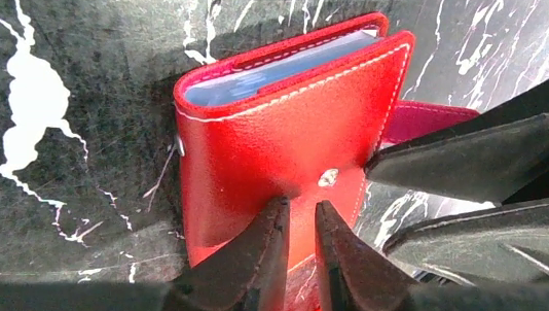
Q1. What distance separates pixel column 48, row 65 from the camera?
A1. 86 mm

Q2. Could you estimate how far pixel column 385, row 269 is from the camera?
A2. 84 mm

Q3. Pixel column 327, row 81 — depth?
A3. 116 mm

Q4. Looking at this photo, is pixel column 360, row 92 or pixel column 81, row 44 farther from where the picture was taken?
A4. pixel column 360, row 92

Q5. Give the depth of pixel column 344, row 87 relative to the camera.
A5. 122 mm

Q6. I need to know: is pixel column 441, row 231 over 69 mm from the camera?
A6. yes

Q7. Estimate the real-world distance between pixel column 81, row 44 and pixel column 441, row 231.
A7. 110 mm

